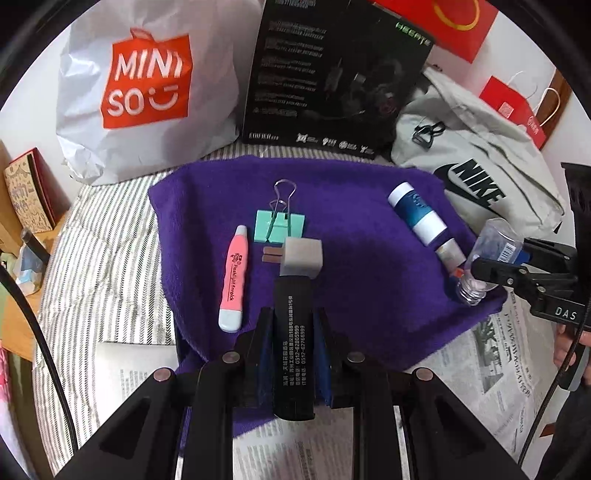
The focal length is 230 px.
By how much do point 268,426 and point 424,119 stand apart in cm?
42.0

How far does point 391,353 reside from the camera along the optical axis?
0.166 metres

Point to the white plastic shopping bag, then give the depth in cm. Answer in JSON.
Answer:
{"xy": [148, 88], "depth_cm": 11.7}

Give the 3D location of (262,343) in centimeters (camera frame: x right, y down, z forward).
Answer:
(-1.2, 3.5, 8.6)

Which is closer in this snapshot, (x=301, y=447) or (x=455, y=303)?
(x=301, y=447)

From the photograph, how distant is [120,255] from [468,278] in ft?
1.039

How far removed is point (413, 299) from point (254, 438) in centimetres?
18.6

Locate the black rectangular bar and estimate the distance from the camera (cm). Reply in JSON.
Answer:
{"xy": [294, 339], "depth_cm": 11.0}

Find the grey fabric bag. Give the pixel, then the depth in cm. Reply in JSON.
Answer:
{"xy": [477, 177], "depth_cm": 24.1}

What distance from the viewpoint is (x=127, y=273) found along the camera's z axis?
160mm

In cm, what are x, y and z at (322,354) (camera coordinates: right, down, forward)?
(1.2, 3.9, 8.3)

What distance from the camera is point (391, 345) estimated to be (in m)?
0.170

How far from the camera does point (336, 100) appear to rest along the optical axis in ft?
0.772

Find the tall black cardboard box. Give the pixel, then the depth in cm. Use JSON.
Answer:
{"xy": [332, 70], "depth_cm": 19.6}

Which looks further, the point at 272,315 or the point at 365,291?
the point at 365,291

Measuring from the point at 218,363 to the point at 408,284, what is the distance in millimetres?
198

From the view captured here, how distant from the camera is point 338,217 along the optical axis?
232 millimetres

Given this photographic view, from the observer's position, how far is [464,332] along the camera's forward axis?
0.595ft

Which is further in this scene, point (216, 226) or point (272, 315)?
point (216, 226)

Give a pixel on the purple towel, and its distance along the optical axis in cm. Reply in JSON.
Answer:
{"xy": [362, 280], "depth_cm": 19.8}

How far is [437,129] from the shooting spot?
0.840ft

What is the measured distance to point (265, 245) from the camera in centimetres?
19.6
